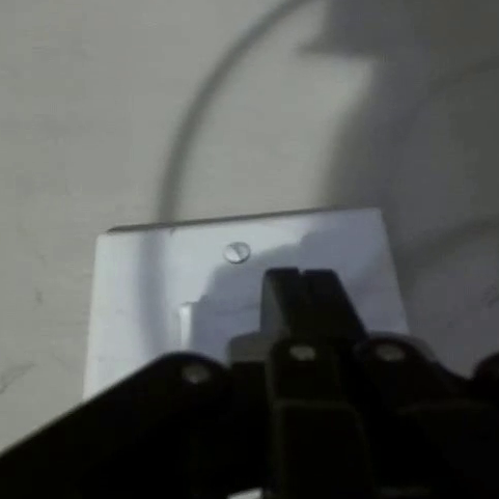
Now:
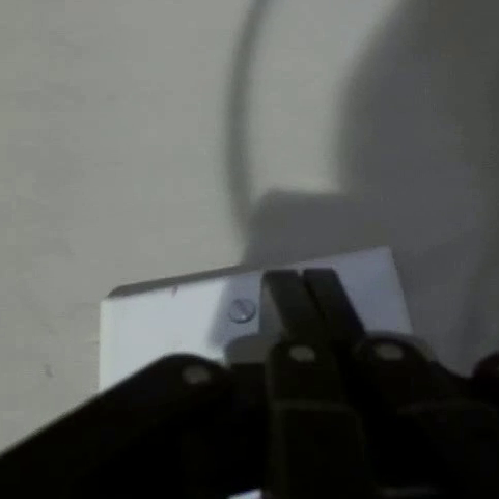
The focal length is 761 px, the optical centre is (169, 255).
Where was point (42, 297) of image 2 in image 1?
[37, 230]
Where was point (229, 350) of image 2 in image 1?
[220, 284]
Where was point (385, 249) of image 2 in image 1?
[375, 210]
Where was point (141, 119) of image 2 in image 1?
[147, 79]
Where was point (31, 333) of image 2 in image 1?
[24, 262]
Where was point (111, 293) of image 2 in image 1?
[107, 231]
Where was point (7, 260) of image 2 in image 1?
[5, 195]
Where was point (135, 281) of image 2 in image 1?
[132, 223]
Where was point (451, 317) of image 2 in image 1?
[434, 276]
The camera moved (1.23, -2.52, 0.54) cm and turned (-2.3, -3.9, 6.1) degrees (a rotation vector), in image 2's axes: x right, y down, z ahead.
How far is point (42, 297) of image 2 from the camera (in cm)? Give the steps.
Same point in image 1: (37, 230)
Lens distortion: small
Without the rotation = (37, 230) rotated by (2.3, 3.9, -6.1) degrees = (86, 211)
Shift in y = 211 - 297 = -86 px
Pixels from centre = 211 - 255 = -44 px
Depth = (focal length × move down - pixels from centre × move ahead) / shift = (761 × (-2.52) - (-44) × 0.54) / (-86) = (-1917.72 - (-23.76)) / (-86) = -1893.96 / (-86) = 22.0 cm
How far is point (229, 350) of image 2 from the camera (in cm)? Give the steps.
Same point in image 1: (220, 284)
Lens distortion: small
Without the rotation = (220, 284) rotated by (2.3, 3.9, -6.1) degrees = (273, 245)
Shift in y = 245 - 350 = -105 px
Pixels from centre = 245 - 255 = -10 px
Depth = (focal length × move down - pixels from centre × move ahead) / shift = (761 × (-2.52) - (-10) × 0.54) / (-105) = (-1917.72 - (-5.4)) / (-105) = -1912.32 / (-105) = 18.2 cm
